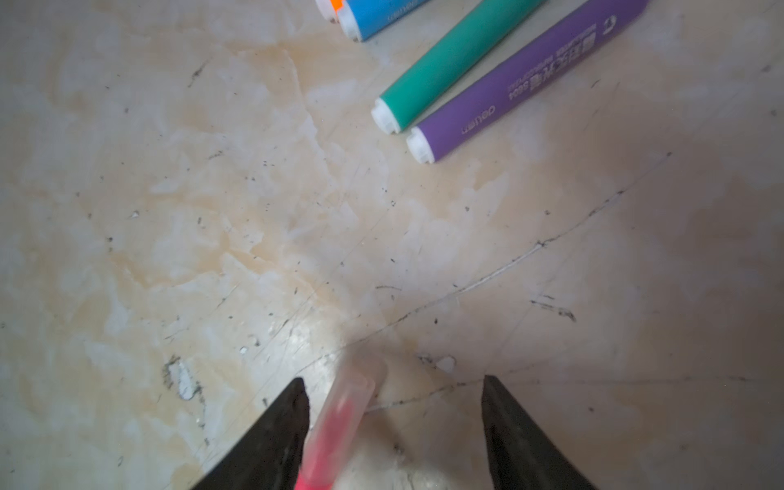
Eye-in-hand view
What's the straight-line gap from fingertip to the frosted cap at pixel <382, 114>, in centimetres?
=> 10.0 cm
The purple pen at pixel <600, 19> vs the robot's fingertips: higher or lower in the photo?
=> higher
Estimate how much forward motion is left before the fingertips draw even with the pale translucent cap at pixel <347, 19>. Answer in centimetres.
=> 8.8 cm
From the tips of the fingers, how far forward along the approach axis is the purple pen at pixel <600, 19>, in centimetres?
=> 6.5 cm
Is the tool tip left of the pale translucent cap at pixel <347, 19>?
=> no
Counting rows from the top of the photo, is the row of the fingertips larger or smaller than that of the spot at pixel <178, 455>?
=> smaller
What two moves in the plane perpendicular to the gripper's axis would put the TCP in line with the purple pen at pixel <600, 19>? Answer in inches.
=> 3.0 in right, 4.4 in up
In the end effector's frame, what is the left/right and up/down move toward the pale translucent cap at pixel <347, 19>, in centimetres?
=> 2.3 cm left, 11.6 cm up
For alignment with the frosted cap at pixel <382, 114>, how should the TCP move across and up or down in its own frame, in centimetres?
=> 0.6 cm left, 8.1 cm up
